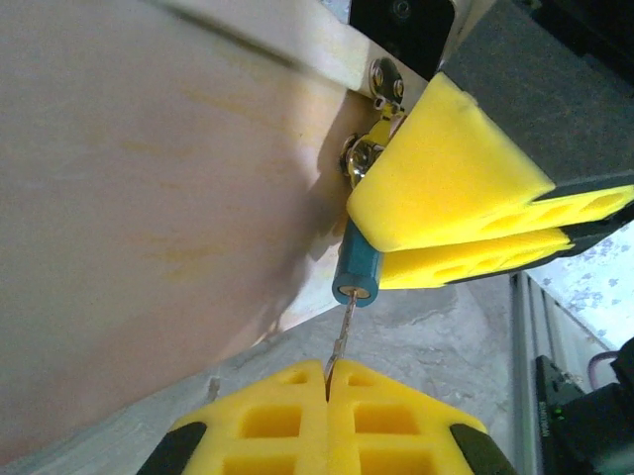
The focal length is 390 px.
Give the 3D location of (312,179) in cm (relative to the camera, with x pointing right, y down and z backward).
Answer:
(-0.1, -1.2, -8.3)

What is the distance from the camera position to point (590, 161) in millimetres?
58

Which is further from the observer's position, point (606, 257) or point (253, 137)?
point (606, 257)

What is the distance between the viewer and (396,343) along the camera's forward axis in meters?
0.312

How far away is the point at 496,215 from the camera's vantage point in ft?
0.217

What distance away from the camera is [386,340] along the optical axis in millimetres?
308

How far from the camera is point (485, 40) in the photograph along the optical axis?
62 millimetres

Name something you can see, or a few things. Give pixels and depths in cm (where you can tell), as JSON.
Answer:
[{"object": "thin metal key", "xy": [344, 332]}, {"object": "pink-orange printed pouch", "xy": [150, 198]}, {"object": "padlock", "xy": [359, 276], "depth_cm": 8.2}]

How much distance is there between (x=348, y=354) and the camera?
271mm

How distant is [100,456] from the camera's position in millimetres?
151

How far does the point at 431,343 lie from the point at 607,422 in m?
0.134

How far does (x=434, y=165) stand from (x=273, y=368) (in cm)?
18.8

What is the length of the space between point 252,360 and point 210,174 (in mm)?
179

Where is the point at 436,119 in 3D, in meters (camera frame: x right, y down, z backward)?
(0.021, -0.020, -0.066)

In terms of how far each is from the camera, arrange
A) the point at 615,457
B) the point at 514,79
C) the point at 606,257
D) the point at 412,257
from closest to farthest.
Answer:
the point at 514,79, the point at 412,257, the point at 615,457, the point at 606,257

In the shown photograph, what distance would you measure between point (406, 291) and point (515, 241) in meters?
0.295

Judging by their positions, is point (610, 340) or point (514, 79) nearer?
point (514, 79)

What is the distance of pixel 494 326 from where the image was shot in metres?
0.445
